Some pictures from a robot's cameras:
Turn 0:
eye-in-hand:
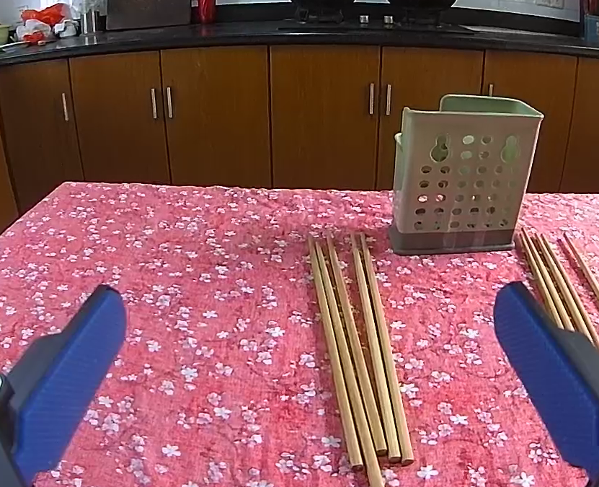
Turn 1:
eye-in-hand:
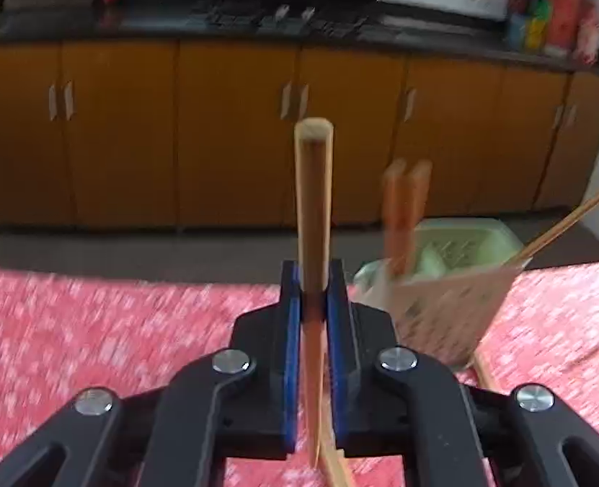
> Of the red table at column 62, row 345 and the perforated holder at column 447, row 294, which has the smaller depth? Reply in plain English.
The nearer one is the perforated holder.
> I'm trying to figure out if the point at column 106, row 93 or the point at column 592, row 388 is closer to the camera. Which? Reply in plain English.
Closer: the point at column 592, row 388
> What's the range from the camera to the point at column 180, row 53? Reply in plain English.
That's 121.8 centimeters.
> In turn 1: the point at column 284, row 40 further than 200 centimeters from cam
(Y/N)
N
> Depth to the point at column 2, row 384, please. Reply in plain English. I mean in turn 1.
About 33.0 centimeters.
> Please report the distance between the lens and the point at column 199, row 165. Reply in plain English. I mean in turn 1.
145.3 centimeters.
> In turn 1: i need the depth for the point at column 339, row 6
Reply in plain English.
Its depth is about 145.0 centimeters.
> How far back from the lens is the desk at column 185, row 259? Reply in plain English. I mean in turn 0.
Roughly 42.0 centimeters from the viewpoint.
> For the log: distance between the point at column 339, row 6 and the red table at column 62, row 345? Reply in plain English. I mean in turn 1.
148.6 centimeters or so.
